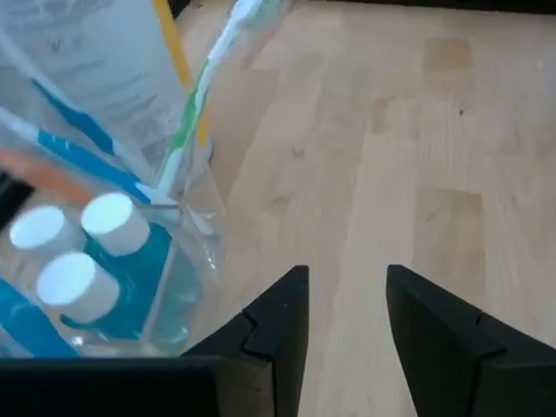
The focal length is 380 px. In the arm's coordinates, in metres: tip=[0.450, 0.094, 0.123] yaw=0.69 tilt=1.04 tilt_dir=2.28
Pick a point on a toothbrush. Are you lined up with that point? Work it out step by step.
Toothbrush: at (23, 320)
Spot straight below the gripper: (341, 389)
Offset right in the image ≈ -0.113 m
Offset up in the image ≈ -0.002 m
Image right, in the arm's axes = (cos(yaw), sin(yaw)) = (cos(0.69), sin(0.69)) = (0.771, 0.637)
Image up, in the arm's axes = (-sin(yaw), cos(yaw)) = (-0.637, 0.771)
Move = offset right × image right + offset up × image up = -0.113 × (0.771, 0.637) + (-0.002) × (-0.637, 0.771) = (-0.086, -0.074) m
Target = tip + move = (0.450, 0.094) + (-0.086, -0.074) = (0.364, 0.020) m
Length of the move = √((-0.086)² + (-0.074)²) = 0.113 m
Lined up (within 0.02 m)? 0.113 ≥ 0.02, so no
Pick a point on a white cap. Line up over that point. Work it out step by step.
White cap: at (78, 289)
Spot straight below the gripper: (341, 389)
Offset right in the image ≈ -0.100 m
Offset up in the image ≈ 0.012 m
Image right, in the arm's axes = (cos(yaw), sin(yaw)) = (cos(0.69), sin(0.69)) = (0.771, 0.637)
Image up, in the arm's axes = (-sin(yaw), cos(yaw)) = (-0.637, 0.771)
Move = offset right × image right + offset up × image up = -0.100 × (0.771, 0.637) + 0.012 × (-0.637, 0.771) = (-0.085, -0.054) m
Target = tip + move = (0.450, 0.094) + (-0.085, -0.054) = (0.365, 0.040) m
Length of the move = √((-0.085)² + (-0.054)²) = 0.101 m
Lined up before moving (within 0.02 m)? 0.101 ≥ 0.02, so no
